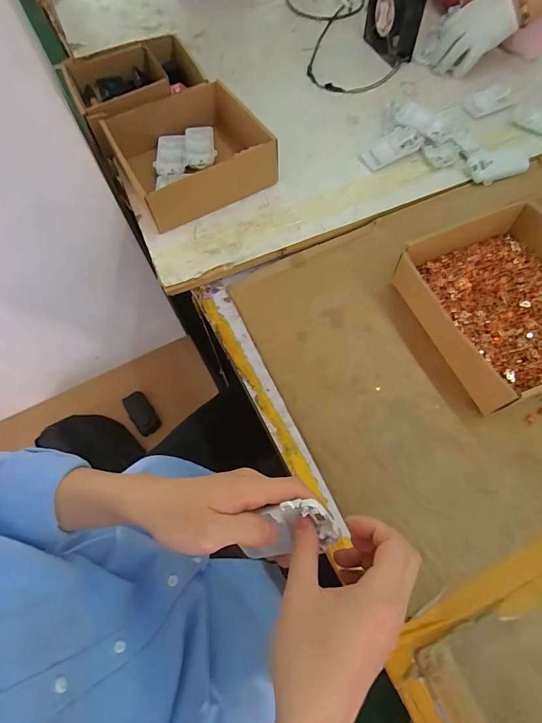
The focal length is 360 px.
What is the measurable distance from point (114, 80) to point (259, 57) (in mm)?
284

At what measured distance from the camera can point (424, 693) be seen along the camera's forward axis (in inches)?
12.43

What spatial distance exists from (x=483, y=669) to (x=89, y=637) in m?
0.355

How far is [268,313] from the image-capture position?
0.489 meters

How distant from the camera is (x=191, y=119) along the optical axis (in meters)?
0.581

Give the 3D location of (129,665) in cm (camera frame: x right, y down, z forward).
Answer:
(-13.6, 29.3, 35.1)

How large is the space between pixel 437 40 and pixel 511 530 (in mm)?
812

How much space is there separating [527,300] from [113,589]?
1.928 ft

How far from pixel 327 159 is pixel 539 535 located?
22.33 inches

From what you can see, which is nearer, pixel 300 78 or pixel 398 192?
pixel 398 192

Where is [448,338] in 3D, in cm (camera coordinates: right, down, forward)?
(18.8, -2.5, 38.6)

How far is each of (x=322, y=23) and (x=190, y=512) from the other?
95.0 cm

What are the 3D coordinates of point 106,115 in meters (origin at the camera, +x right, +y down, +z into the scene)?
(-0.242, -0.362, 0.537)

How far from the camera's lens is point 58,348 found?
750 millimetres

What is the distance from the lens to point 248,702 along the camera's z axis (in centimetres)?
38.6

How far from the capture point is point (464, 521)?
0.366 m

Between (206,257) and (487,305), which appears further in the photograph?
(206,257)

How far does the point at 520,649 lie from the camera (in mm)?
321

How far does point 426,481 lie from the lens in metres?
0.387

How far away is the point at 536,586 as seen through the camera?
0.337 meters

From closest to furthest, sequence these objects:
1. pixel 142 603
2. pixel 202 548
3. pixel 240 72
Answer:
pixel 202 548 → pixel 142 603 → pixel 240 72

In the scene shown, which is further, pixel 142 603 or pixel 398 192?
pixel 398 192

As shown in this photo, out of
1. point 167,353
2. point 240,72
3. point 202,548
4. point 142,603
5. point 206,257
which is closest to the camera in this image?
point 202,548
